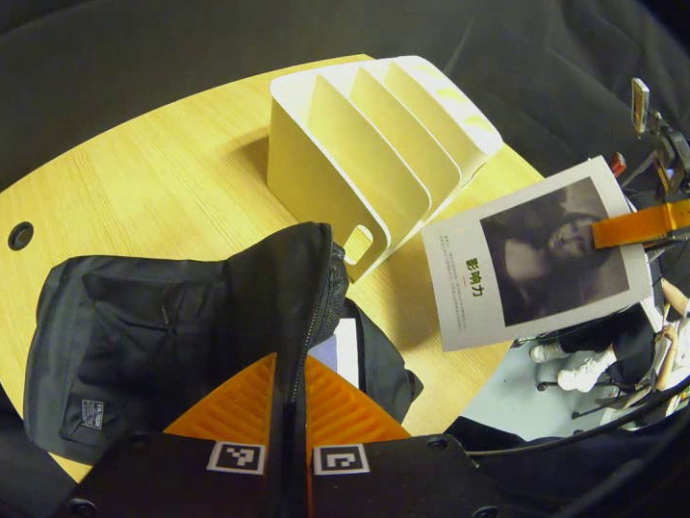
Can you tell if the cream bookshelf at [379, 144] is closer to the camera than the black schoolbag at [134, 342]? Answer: No.
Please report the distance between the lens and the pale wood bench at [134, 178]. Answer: Roughly 39.5 cm.
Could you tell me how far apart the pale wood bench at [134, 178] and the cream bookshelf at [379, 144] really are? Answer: Roughly 38.4 cm.
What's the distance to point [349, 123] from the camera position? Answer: Roughly 35.2 cm.
